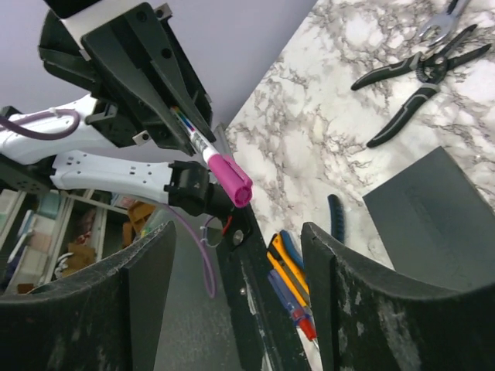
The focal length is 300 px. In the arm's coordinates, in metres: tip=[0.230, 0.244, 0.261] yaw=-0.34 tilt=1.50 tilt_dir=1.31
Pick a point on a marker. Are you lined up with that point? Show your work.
Marker: at (234, 181)
Going straight down, the gripper lands at: (444, 303)
Gap right in the picture ≈ 0.003 m
Gap up in the picture ≈ 0.023 m
Picture right, in the arm's axes = (cos(yaw), sin(yaw)) = (cos(-0.34), sin(-0.34)) = (0.943, -0.333)
Picture up, in the arm's axes = (-sin(yaw), cos(yaw)) = (0.333, 0.943)
Move = gap right * picture right + gap up * picture up = 0.003 * (0.943, -0.333) + 0.023 * (0.333, 0.943) = (0.010, 0.021) m
Target = tip + move = (0.230, 0.244) + (0.010, 0.021) = (0.240, 0.265) m
Length of the move = sqrt(0.010^2 + 0.021^2) = 0.023 m
Lined up (within 0.02 m)? 0.023 >= 0.02, so no
